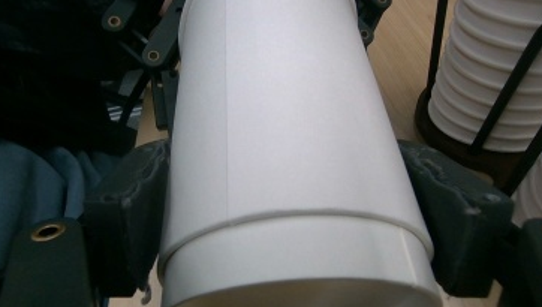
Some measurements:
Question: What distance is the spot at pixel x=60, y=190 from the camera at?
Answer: It's 264 millimeters away.

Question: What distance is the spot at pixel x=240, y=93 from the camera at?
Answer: It's 76 millimeters away.

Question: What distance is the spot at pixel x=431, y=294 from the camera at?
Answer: It's 63 millimeters away.

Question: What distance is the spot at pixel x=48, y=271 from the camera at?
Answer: It's 54 millimeters away.

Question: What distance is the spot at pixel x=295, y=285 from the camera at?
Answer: It's 55 millimeters away.

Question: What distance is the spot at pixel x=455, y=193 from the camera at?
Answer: It's 70 millimeters away.

